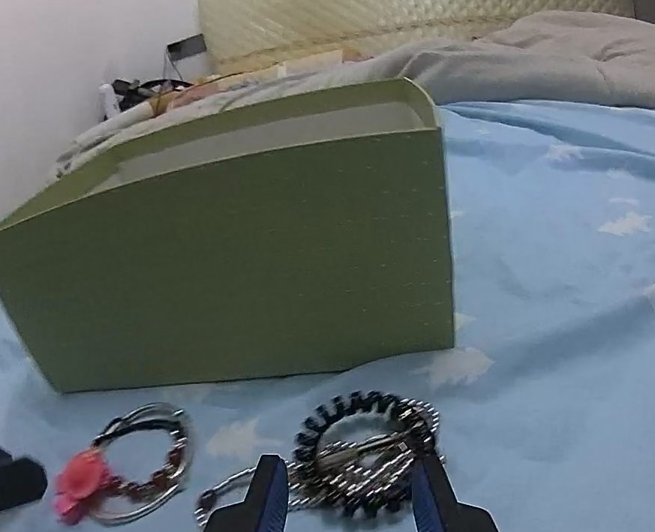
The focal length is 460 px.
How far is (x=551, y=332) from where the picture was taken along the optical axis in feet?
0.643

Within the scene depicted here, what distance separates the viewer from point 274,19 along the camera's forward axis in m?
1.661

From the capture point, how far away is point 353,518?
13.8 cm

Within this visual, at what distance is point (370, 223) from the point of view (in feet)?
0.584

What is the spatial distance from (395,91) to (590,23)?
108.6cm

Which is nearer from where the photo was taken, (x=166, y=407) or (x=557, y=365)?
(x=557, y=365)

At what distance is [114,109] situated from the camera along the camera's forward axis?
1.637 meters

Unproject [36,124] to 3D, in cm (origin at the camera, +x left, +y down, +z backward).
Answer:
(97.5, -52.8, -129.3)

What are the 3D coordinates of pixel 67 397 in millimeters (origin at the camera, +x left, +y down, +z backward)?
(160, 73, -242)

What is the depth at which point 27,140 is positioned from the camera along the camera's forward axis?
1.252m

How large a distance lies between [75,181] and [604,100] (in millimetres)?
743

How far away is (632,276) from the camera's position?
227 millimetres

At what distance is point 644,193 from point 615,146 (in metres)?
0.140

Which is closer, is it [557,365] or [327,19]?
[557,365]

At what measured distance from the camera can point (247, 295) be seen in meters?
0.199

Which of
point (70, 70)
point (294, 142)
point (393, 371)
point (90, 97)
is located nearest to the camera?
point (393, 371)

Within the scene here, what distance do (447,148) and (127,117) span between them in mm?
1457

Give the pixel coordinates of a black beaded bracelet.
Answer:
[363,450]
